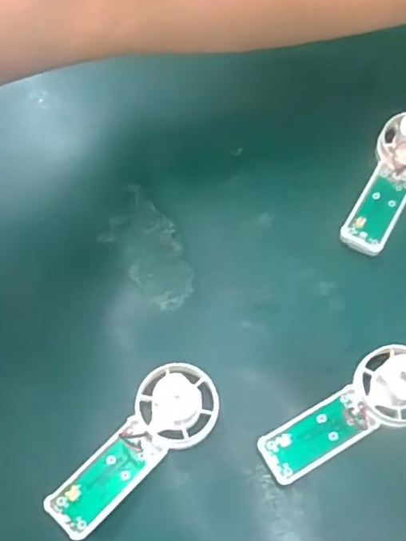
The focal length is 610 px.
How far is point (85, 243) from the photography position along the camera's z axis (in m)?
0.352

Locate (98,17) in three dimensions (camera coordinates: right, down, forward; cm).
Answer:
(-4.8, -11.7, 28.6)

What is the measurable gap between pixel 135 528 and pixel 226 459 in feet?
0.177

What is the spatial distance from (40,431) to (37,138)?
7.28 inches

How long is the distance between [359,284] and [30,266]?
18.6cm

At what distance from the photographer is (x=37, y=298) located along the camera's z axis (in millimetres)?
343

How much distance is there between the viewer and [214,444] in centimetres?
29.6

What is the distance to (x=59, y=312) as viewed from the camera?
0.336m

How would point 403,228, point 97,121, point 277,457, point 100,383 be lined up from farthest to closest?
point 97,121, point 403,228, point 100,383, point 277,457

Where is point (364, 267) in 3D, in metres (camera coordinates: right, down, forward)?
(0.091, -0.002, 0.337)

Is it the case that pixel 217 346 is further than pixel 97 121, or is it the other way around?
pixel 97 121

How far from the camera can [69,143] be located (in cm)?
39.0

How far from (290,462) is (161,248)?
5.40 inches

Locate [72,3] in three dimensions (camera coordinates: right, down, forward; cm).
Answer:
(-5.9, -12.0, 27.9)

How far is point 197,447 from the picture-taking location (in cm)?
29.6

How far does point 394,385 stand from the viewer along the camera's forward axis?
0.925 ft

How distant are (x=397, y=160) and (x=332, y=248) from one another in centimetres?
6.4

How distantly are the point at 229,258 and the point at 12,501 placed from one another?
16.7 cm

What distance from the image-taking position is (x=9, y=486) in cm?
29.5

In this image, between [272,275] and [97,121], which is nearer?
[272,275]

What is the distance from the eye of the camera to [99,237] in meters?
0.353

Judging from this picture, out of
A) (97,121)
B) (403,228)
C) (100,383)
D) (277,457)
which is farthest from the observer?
(97,121)
